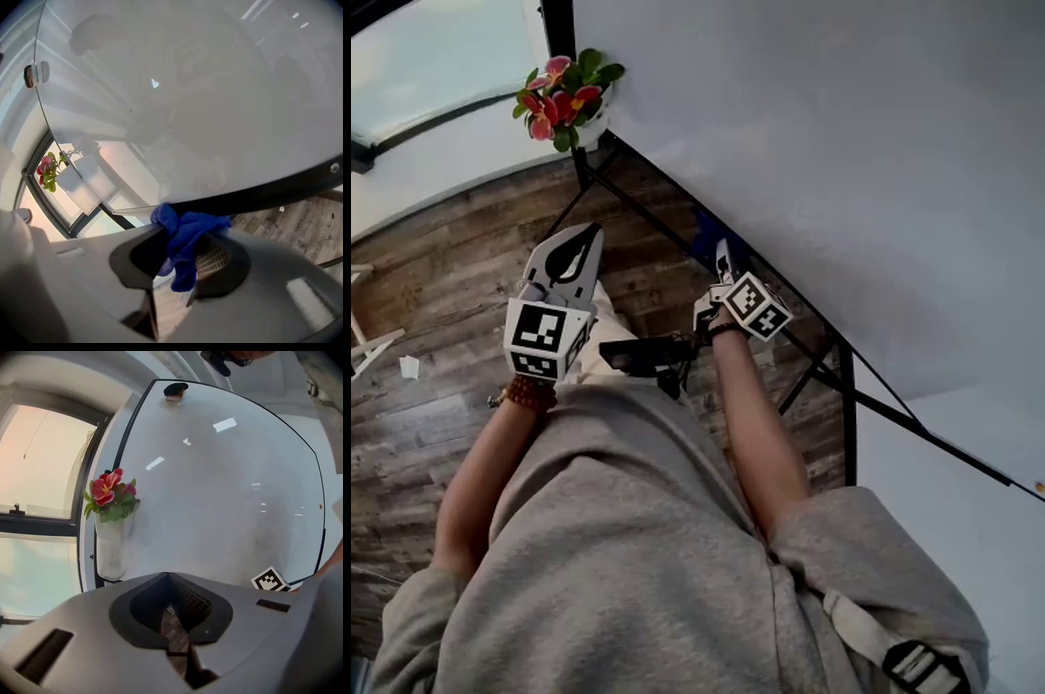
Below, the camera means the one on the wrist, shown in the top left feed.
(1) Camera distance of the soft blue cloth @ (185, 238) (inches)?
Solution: The camera is 3.2 inches from the soft blue cloth @ (185, 238).
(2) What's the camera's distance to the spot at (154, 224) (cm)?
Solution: Close to 9.3 centimeters.
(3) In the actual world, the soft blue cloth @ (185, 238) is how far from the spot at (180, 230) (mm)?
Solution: About 9 millimeters apart.
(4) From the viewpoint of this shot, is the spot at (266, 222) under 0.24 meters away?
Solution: No.
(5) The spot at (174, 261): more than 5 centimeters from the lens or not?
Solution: Yes.
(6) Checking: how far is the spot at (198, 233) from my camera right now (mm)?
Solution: Looks like 79 millimeters.
